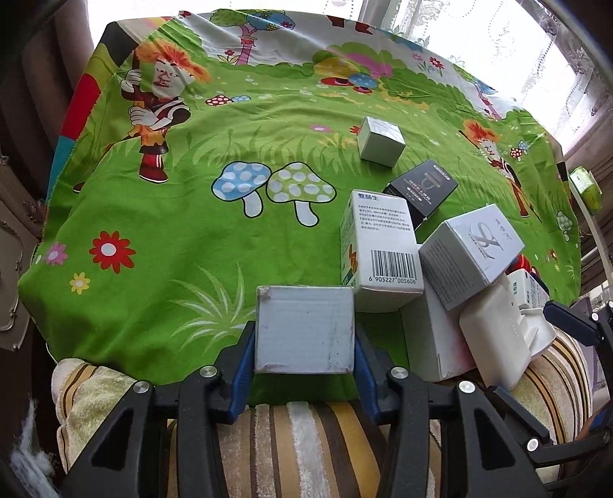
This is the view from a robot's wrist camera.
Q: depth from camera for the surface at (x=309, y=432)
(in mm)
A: approx. 84 mm
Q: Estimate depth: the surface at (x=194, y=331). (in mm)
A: approx. 122 mm
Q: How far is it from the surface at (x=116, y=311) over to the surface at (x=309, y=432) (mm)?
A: approx. 124 mm
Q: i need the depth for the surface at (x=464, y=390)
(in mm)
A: approx. 61 mm
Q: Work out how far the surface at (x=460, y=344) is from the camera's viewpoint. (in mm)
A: approx. 115 mm
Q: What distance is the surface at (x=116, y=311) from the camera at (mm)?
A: approx. 106 mm
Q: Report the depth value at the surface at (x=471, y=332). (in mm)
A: approx. 104 mm
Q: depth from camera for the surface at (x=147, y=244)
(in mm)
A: approx. 134 mm
